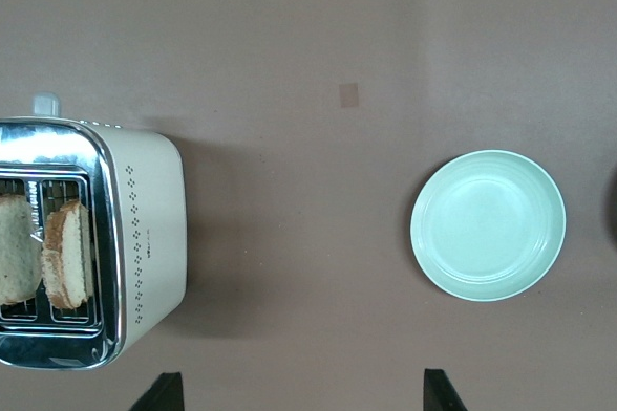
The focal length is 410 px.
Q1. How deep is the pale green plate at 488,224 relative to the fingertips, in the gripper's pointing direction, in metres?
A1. 0.377 metres

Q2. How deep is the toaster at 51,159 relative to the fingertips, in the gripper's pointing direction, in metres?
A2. 0.211 metres

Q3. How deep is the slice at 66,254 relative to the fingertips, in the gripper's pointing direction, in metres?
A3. 0.191 metres

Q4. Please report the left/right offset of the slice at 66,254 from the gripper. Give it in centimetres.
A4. Left: 22.2 centimetres

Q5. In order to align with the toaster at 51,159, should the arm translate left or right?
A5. Left

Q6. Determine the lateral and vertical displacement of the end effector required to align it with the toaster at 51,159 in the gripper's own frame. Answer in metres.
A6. Left: 0.244 metres, up: 0.105 metres

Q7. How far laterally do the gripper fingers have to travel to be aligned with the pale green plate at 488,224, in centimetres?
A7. Right: 21.7 centimetres

